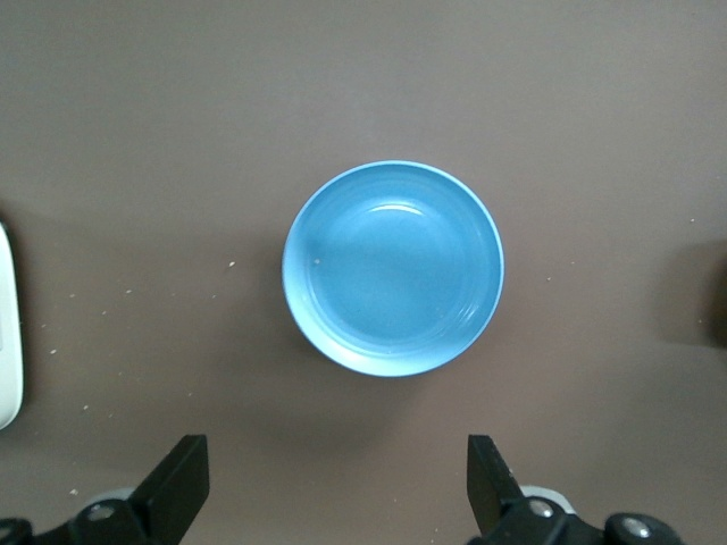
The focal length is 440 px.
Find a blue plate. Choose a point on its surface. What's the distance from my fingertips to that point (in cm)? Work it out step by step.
Where the fingertips would meet: pixel (339, 443), depth ≈ 16.4 cm
Blue plate: pixel (394, 263), depth ≈ 41.4 cm
Ahead = object depth - fingertip depth = 41.4 - 16.4 = 25.0 cm
Right of the fingertips ≈ 3.6 cm
Down from the fingertips ≈ -7.5 cm
Straight-line distance = √(ahead² + right² + down²) = √(25.0² + 3.6² + (-7.5)²) = 26.3 cm
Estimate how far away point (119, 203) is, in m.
0.399
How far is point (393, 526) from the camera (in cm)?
48.5
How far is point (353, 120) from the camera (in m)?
0.390
